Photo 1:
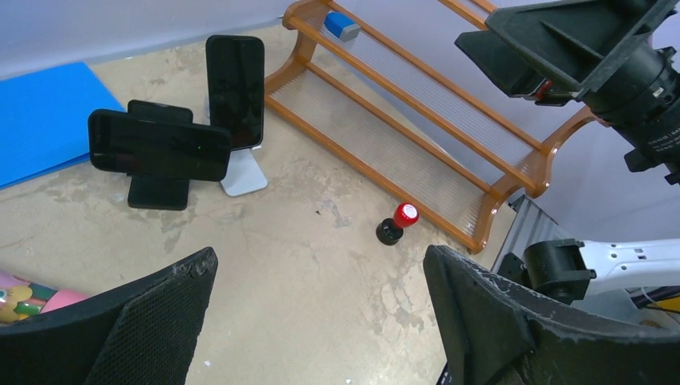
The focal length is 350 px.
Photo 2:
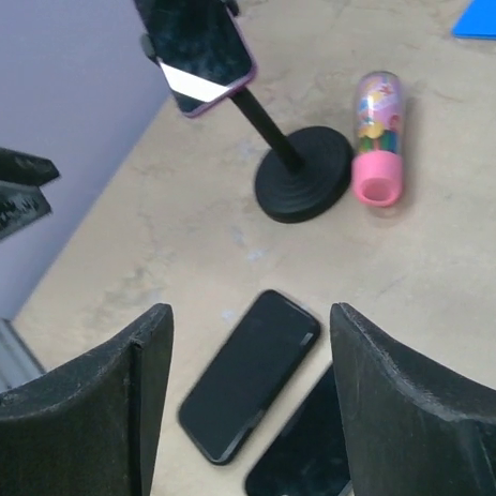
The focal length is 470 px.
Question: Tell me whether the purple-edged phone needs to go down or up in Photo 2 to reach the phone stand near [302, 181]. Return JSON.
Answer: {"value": "down"}

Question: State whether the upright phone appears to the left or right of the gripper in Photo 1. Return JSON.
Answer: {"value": "left"}

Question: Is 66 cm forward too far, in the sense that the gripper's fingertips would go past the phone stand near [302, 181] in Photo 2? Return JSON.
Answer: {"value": true}

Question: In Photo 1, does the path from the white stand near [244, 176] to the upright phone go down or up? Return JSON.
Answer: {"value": "up"}

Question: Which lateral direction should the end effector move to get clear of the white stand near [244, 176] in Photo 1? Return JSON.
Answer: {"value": "right"}

